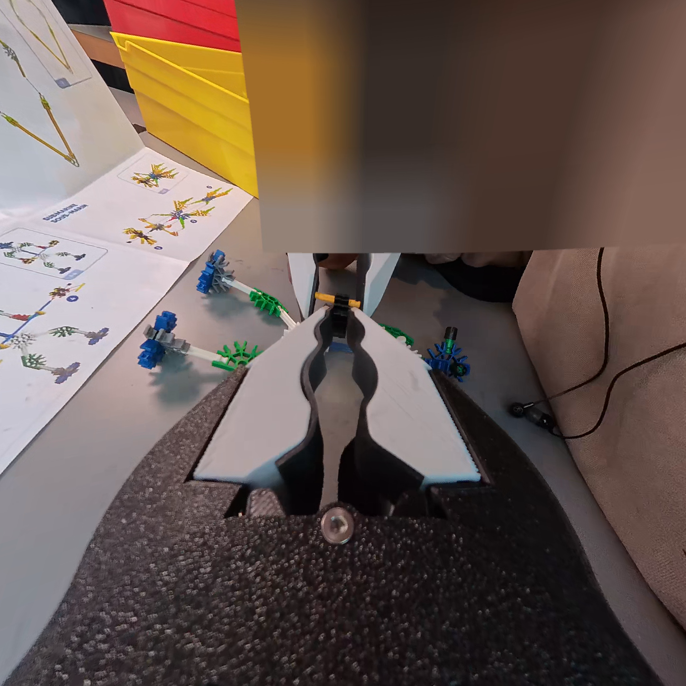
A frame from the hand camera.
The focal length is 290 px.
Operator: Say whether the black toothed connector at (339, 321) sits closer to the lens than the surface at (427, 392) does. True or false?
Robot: False
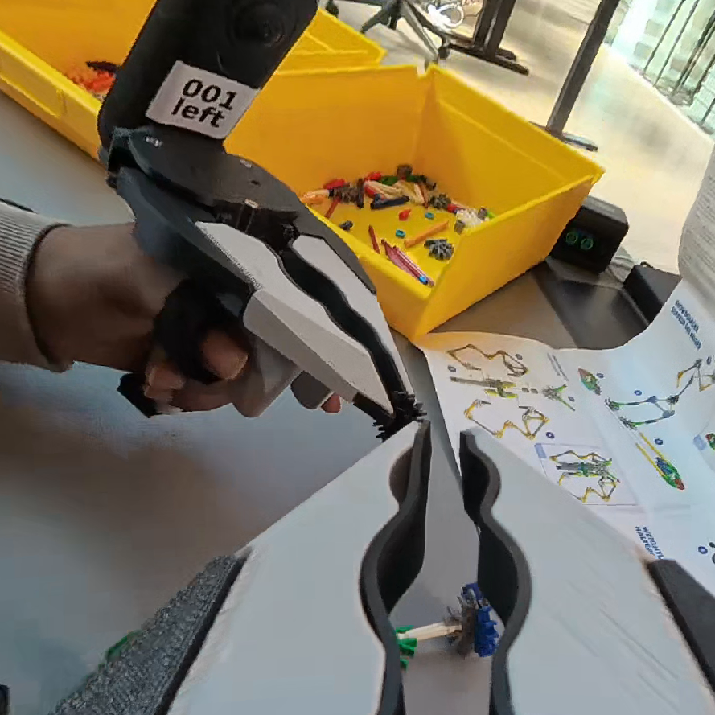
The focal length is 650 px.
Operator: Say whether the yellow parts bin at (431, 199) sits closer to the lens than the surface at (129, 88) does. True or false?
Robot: False
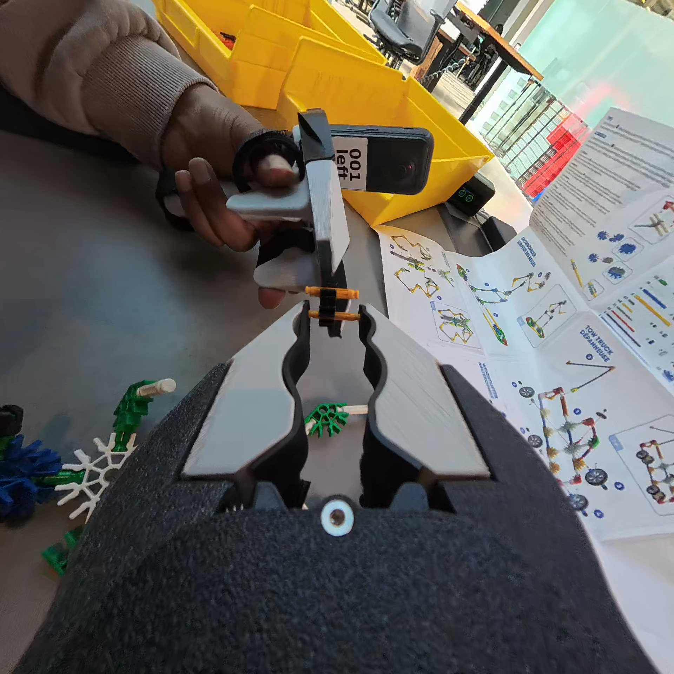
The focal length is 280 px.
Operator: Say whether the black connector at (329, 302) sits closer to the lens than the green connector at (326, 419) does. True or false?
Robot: True
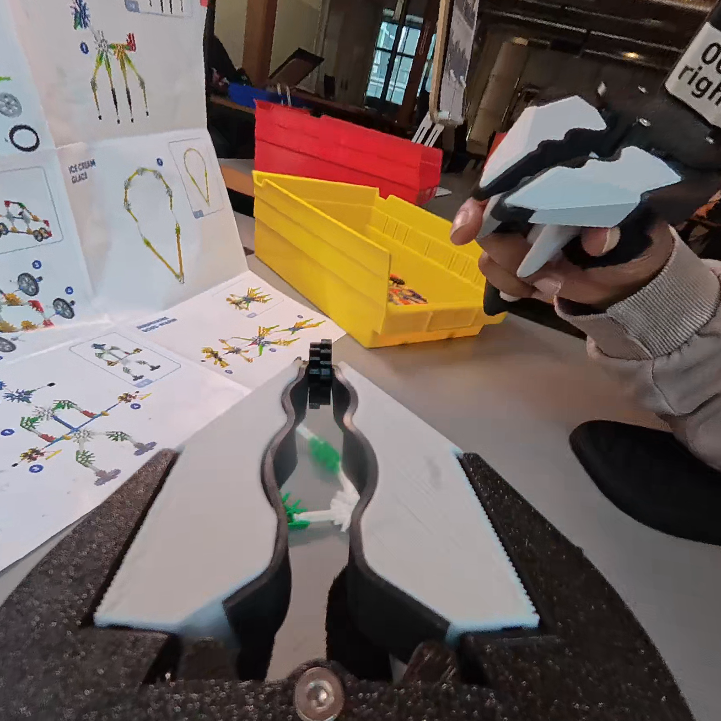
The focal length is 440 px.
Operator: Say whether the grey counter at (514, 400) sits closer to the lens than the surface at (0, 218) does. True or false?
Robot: False
